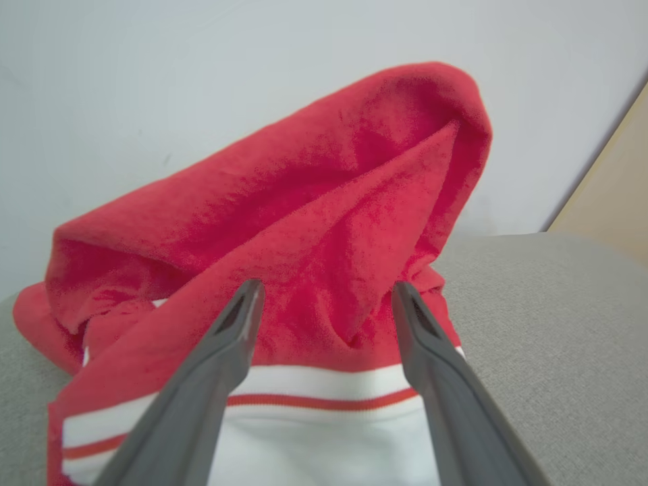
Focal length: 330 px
Input: Say the depth of the spot at pixel (x=1, y=233). (Unit: m)
Output: 0.411 metres
Input: What is the distance between the camera and the spot at pixel (x=640, y=430) (m)?
Output: 0.208 metres
Input: Estimate the distance between the camera and the spot at pixel (x=21, y=221). (Unit: m)
Output: 0.415 metres
Input: The spot at pixel (x=645, y=350) further away than the spot at pixel (x=546, y=394)?
Output: yes
Input: Compute the depth of the spot at pixel (x=532, y=41) in camera coordinates. (Unit: m)
Output: 0.520 metres
Input: In this picture, how far from the camera is the spot at pixel (x=269, y=95) (m)?
Output: 0.469 metres
Input: The spot at pixel (x=1, y=233) from the spot at pixel (x=546, y=394), distance (m)?
Output: 0.617 metres
Input: So how far is the spot at pixel (x=645, y=350) from the spot at pixel (x=532, y=41) (m)?
Output: 0.482 metres
